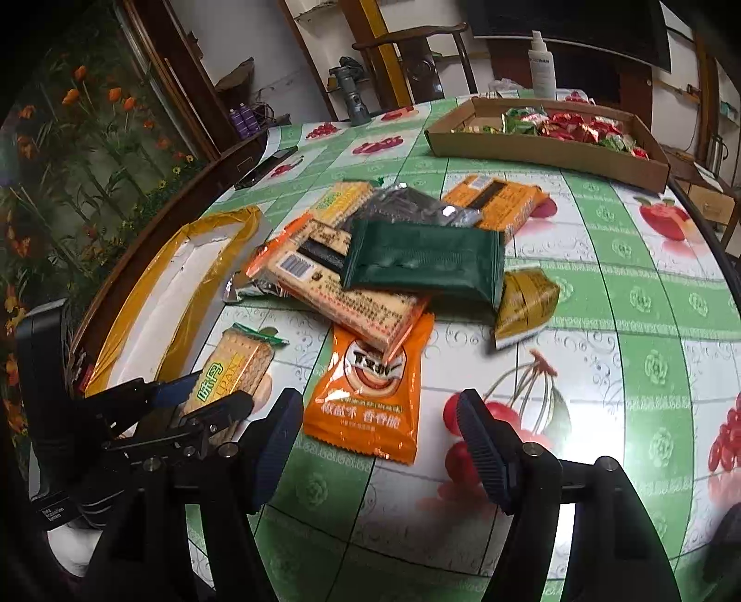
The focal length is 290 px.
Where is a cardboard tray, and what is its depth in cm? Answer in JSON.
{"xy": [541, 153], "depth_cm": 23.8}
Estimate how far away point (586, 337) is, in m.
0.138
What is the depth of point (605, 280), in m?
0.153
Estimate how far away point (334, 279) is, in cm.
17.1
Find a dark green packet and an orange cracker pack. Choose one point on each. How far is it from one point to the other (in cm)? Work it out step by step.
Dark green packet: at (412, 258), depth ≈ 16.3 cm
Orange cracker pack: at (364, 406), depth ≈ 14.5 cm
Offset in the image plane ≈ 8.6 cm
Depth offset = 16.3 − 14.5 = 1.8 cm
Straight-line distance = √(offset in the image plane² + depth offset²) = √(8.6² + 1.8²) = 8.8 cm
